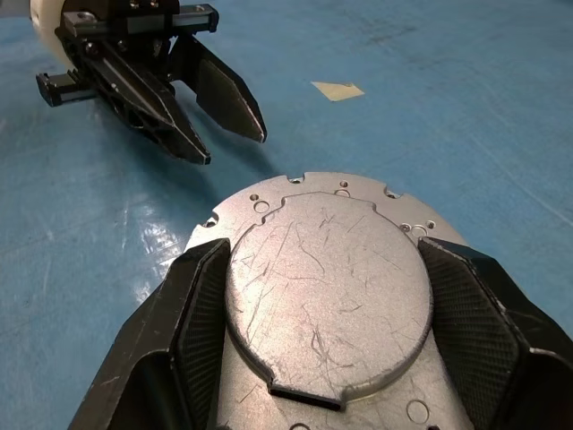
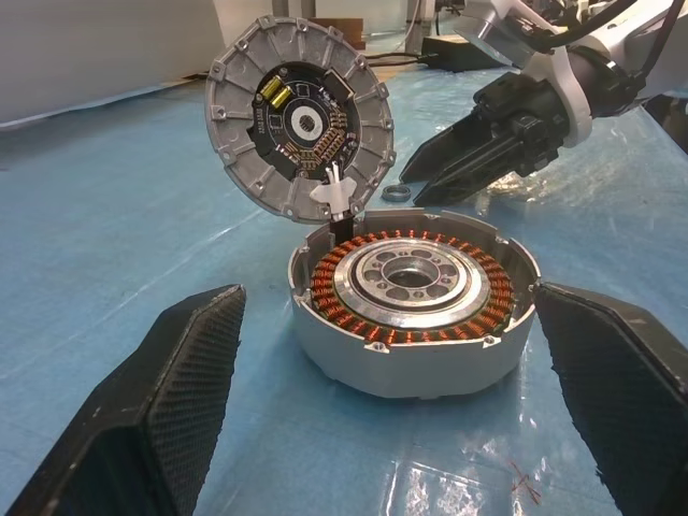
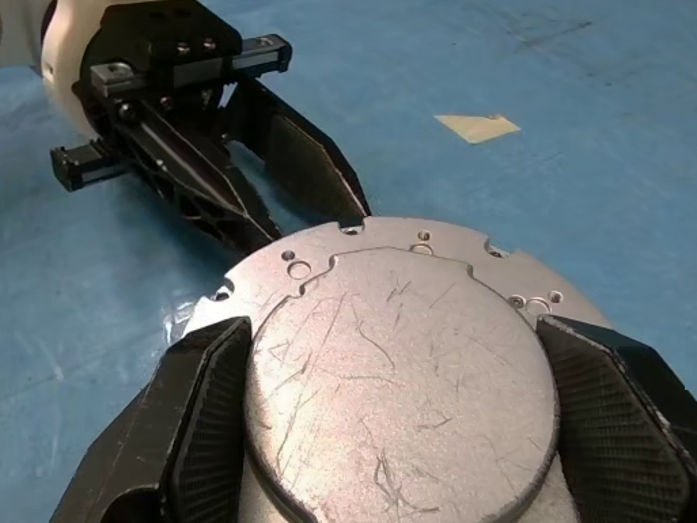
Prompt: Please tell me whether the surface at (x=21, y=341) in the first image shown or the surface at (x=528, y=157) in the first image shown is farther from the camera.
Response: the surface at (x=528, y=157) in the first image shown

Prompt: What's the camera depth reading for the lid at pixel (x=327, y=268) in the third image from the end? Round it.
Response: Looks like 9 cm.

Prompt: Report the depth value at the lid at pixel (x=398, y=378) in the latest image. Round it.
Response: I'd say 9 cm.

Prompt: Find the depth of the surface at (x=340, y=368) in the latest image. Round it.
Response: Roughly 9 cm.

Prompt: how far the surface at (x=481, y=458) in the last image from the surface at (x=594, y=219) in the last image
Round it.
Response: 14 cm

